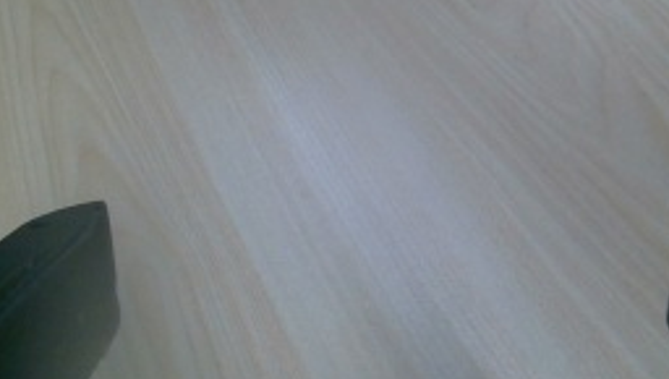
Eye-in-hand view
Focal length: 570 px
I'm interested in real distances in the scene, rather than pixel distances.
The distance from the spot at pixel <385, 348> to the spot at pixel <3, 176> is 148 mm.
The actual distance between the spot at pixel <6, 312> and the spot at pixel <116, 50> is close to 185 mm.
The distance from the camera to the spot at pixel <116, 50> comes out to 228 mm.
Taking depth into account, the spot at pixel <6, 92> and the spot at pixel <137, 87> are 53 mm apart.
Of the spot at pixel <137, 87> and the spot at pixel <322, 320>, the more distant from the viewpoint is the spot at pixel <137, 87>.
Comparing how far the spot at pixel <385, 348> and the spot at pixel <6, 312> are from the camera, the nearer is the spot at pixel <6, 312>.
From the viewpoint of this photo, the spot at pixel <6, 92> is 222 mm away.
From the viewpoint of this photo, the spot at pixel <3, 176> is 204 mm away.
